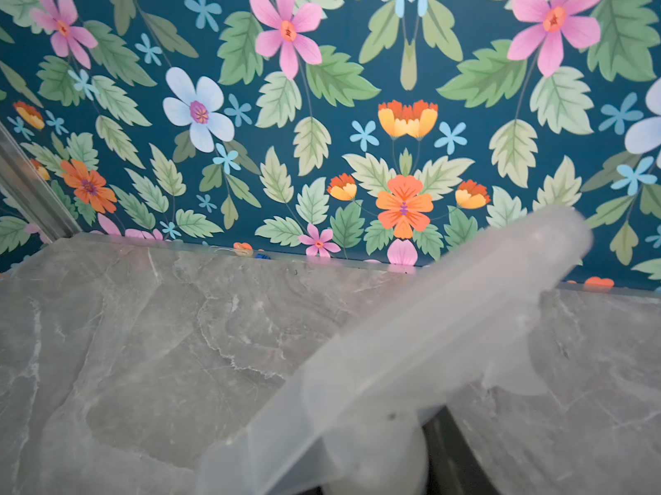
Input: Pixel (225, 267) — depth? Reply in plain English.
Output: Pixel (225, 267) is at a depth of 42.1 centimetres.
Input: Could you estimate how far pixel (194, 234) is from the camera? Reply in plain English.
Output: The z-distance from the camera to pixel (194, 234) is 47.0 centimetres.
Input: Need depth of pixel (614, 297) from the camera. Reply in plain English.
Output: In this image, the depth of pixel (614, 297) is roughly 28.7 centimetres.
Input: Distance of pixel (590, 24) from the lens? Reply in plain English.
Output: Along the camera's viewing axis, pixel (590, 24) is 18.7 centimetres out.
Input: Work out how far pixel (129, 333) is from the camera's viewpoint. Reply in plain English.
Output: The camera's distance to pixel (129, 333) comes out to 34.8 centimetres.
